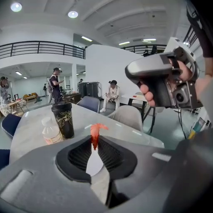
Give me the range from the camera to the plate @ (94, 162). (Unit: centimetres) 19.1 centimetres
Is pixel (96, 64) less than 800 centimetres out from the lens? Yes or no? Yes
How much farther away does pixel (68, 66) sit than pixel (125, 130) (centimetres)? 314.4 centimetres
Where along the depth axis is pixel (128, 55), counting from the camera (centimetres)? 223.5 centimetres
